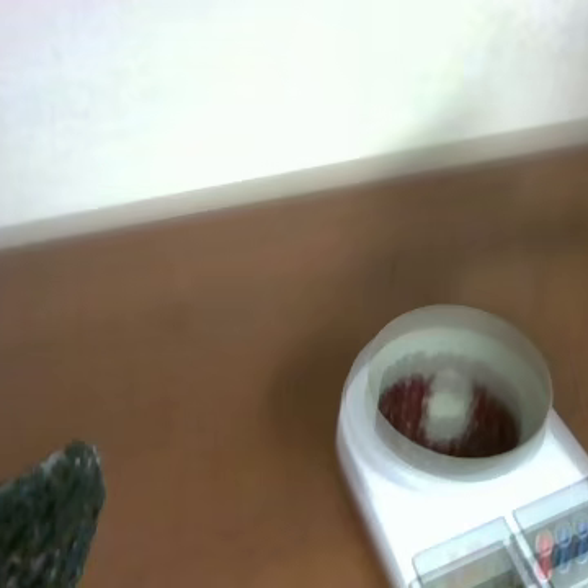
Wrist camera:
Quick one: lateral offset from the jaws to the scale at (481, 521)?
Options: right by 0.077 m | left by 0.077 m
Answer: right by 0.077 m
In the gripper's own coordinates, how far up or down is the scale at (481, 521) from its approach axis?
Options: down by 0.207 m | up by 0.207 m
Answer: down by 0.207 m
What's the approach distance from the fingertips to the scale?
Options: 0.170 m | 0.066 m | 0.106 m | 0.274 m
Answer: 0.170 m
